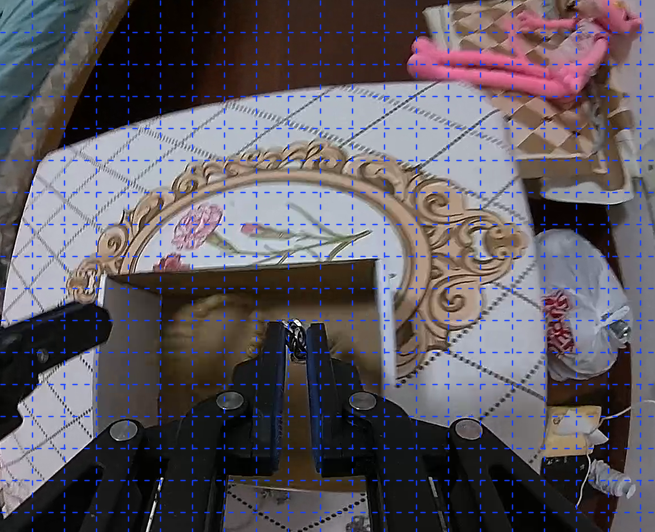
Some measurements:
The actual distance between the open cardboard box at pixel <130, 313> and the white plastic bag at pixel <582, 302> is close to 24.3 inches.
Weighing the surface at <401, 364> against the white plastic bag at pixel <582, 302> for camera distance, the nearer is the surface at <401, 364>.
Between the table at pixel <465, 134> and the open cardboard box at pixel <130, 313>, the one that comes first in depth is the open cardboard box.
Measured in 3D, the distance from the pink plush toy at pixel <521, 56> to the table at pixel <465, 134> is 19.2 inches.
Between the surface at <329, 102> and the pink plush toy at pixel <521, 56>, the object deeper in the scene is the pink plush toy at pixel <521, 56>.
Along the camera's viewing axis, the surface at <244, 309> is 9.6 inches out.
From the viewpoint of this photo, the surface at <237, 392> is 3.2 inches away.
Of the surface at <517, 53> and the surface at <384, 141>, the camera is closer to the surface at <384, 141>.
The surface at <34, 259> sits 11.7 inches from the camera.
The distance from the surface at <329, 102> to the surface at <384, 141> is 2.6 inches.
